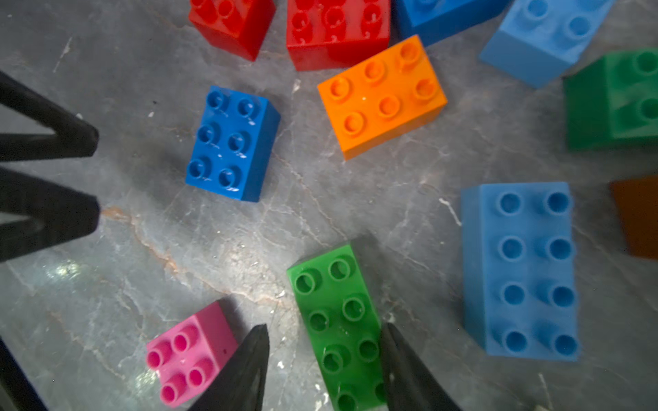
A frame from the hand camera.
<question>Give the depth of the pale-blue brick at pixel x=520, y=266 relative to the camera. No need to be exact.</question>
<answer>4in.</answer>
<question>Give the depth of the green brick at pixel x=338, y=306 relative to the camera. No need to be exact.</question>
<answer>4in.</answer>
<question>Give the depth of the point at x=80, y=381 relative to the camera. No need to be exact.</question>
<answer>6in.</answer>
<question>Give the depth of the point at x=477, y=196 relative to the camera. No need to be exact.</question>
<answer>4in.</answer>
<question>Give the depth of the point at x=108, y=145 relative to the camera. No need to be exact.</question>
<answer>6in.</answer>
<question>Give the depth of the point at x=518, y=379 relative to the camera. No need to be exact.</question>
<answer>4in.</answer>
